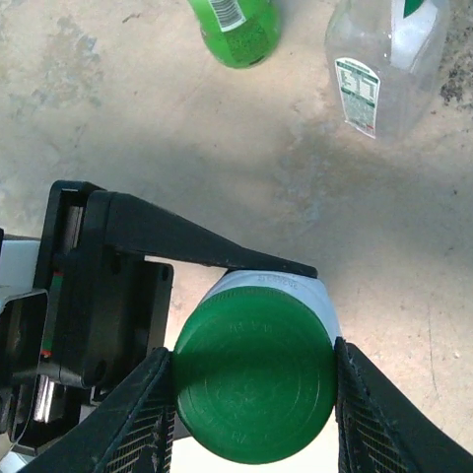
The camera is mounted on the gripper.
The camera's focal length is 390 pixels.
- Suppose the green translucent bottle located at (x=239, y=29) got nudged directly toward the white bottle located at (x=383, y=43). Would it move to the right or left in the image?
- Right.
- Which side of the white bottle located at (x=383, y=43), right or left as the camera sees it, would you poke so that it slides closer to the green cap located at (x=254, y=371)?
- Right.
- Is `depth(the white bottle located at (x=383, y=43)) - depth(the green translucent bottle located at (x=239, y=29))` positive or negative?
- Negative.
